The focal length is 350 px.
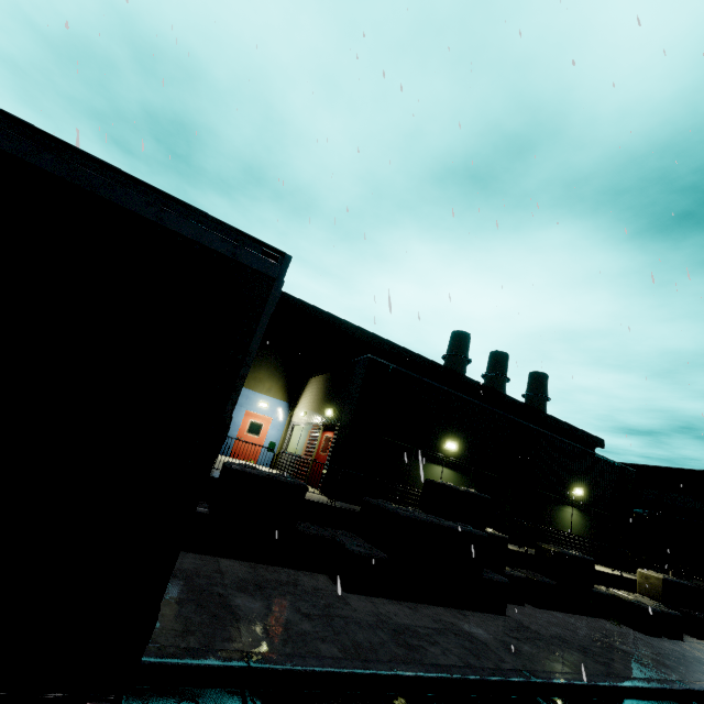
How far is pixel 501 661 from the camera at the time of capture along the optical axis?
634 cm

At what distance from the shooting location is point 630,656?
892cm

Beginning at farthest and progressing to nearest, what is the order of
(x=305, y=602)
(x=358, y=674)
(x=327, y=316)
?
(x=327, y=316) → (x=305, y=602) → (x=358, y=674)

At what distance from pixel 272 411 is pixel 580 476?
15873 mm

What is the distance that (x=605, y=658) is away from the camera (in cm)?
818

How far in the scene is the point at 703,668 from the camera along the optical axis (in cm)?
974

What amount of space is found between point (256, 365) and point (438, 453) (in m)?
10.6

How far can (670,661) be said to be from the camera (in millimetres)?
9453

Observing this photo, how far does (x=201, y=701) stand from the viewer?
370 cm

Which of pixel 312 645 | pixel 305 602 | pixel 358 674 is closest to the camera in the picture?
pixel 358 674

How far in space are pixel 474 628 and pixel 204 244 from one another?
30.5 feet

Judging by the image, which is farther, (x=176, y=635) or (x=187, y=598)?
(x=187, y=598)

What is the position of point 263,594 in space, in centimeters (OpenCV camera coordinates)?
(-158, 432, 627)

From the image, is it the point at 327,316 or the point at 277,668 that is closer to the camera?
the point at 277,668

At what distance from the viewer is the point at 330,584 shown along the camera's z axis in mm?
7793

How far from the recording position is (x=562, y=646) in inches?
321

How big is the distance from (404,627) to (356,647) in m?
1.70

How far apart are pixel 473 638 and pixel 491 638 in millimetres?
589

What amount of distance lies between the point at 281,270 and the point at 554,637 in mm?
11190

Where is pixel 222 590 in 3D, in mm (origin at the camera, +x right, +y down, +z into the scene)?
(-2195, 4044, 5977)

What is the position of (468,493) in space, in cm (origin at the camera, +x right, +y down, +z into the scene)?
(352, 429, 1069)

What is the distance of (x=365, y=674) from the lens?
15.4 feet
